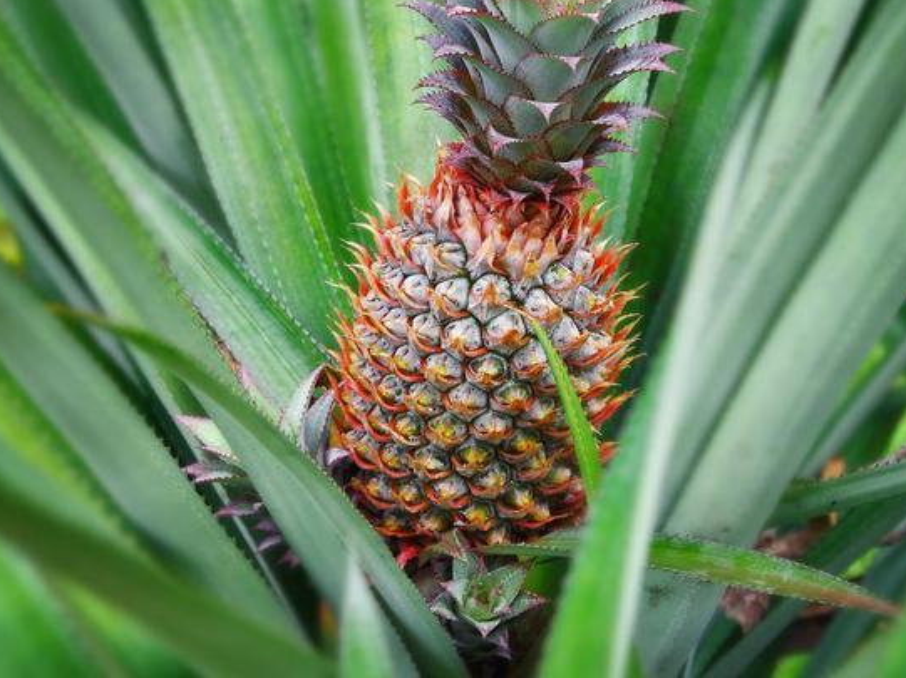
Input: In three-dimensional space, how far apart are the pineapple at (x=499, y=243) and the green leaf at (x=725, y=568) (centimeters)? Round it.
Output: roughly 17cm
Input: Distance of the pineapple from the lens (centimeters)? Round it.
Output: roughly 66cm
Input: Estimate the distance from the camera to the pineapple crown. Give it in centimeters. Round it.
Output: roughly 64cm
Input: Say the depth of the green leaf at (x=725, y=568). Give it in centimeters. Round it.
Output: roughly 56cm
